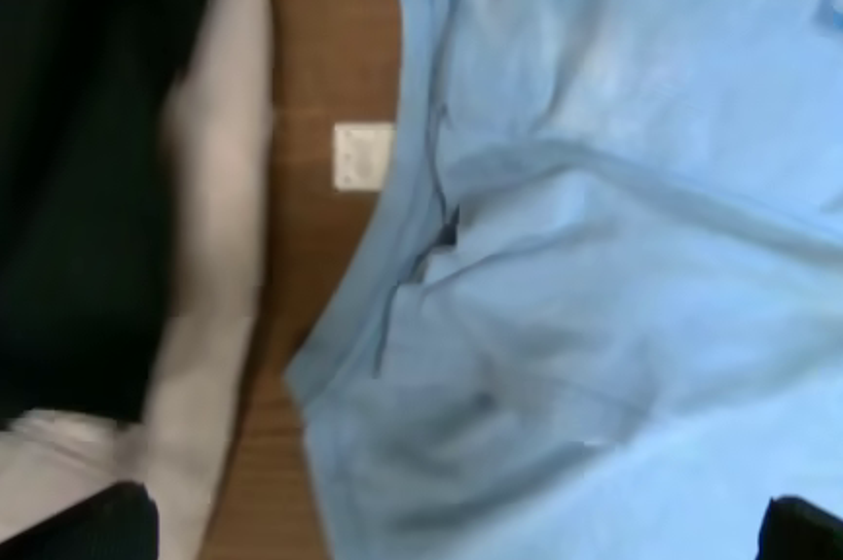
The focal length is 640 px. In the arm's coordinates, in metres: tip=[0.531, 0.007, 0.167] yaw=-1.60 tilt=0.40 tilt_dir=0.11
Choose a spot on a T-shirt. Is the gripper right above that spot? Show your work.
T-shirt: pixel (657, 294)
Where the gripper would land: (483, 351)
Offset right in the picture ≈ 0.070 m
Offset up in the picture ≈ 0.025 m
Picture right, in the arm's axes = (cos(yaw), sin(yaw)) = (cos(-1.60), sin(-1.60)) = (-0.029, -1.000)
Picture up, in the arm's axes = (-sin(yaw), cos(yaw)) = (1.000, -0.029)
Move = offset right × picture right + offset up × picture up = 0.070 × (-0.029, -1.000) + 0.025 × (1.000, -0.029) = (0.023, -0.071) m
Goal = tip + move = (0.531, 0.007) + (0.023, -0.071) = (0.554, -0.064) m
Distance to move = √(0.023² + (-0.071)²) = 0.075 m
Lined up (within 0.02 m)? 0.075 ≥ 0.02, so no
